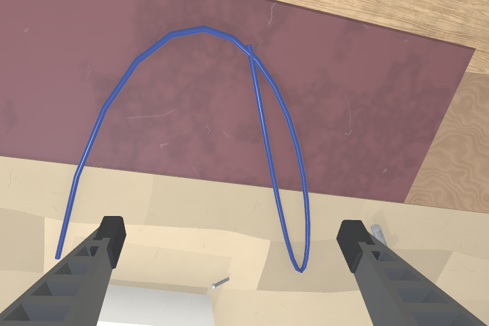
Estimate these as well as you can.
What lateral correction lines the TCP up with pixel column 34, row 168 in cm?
Left 13.7 cm.
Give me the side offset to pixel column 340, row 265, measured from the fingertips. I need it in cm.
Right 11.3 cm.
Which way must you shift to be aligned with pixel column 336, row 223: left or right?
Right.
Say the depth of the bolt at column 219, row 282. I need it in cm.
27.5 cm.
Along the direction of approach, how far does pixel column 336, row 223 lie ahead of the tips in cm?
9.3 cm.
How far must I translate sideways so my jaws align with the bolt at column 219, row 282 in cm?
Left 0.2 cm.
